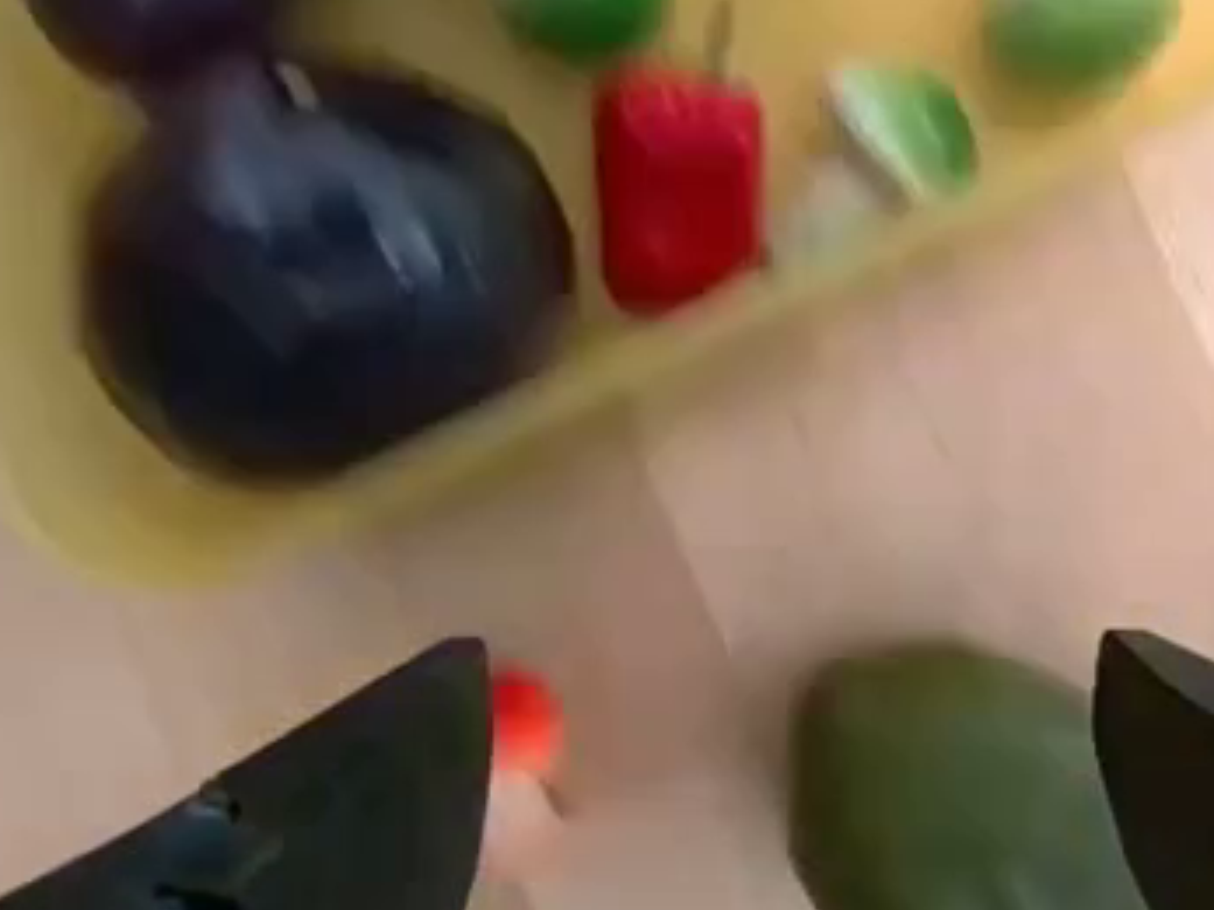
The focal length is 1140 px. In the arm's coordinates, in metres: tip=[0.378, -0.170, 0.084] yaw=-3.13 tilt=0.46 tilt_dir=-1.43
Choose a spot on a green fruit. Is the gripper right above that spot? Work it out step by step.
Green fruit: pixel (974, 855)
Going straight down, the gripper lands at: (767, 660)
Gap right in the image ~ 0.027 m
Gap up in the image ~ -0.024 m
Image right, in the arm's axes = (cos(yaw), sin(yaw)) = (cos(-3.13), sin(-3.13)) = (-1.000, -0.012)
Image up, in the arm's axes = (-sin(yaw), cos(yaw)) = (0.012, -1.000)
Move = gap right * image right + gap up * image up = 0.027 * (-1.000, -0.012) + (-0.024) * (0.012, -1.000) = (-0.027, 0.024) m
New position = tip + move = (0.378, -0.170) + (-0.027, 0.024) = (0.351, -0.146) m
Length of the move = sqrt((-0.027)**2 + 0.024**2) = 0.036 m
Lined up (within 0.02 m)? 0.036 >= 0.02, so no
